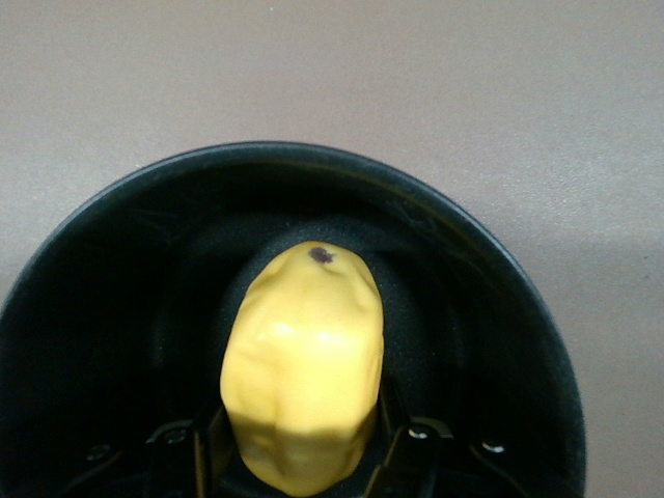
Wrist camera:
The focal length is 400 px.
What's the distance to the potato located at column 304, row 363 from the camera position? Tell me briefly. Answer: That's 11.8 centimetres.
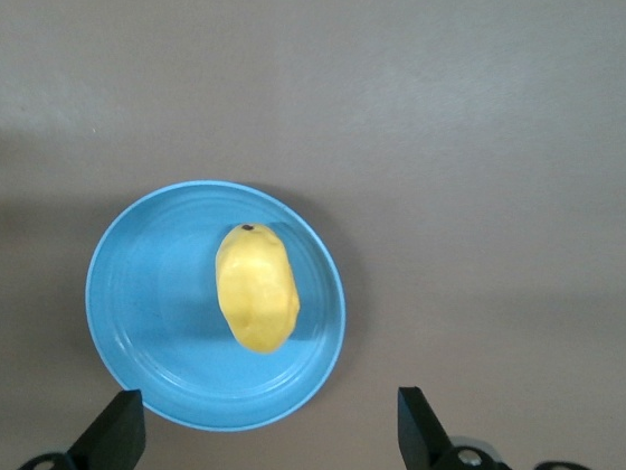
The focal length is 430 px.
What's the distance to the point at column 614, row 37 from the camera position? Tell me briefly. Answer: That's 29.3 centimetres.
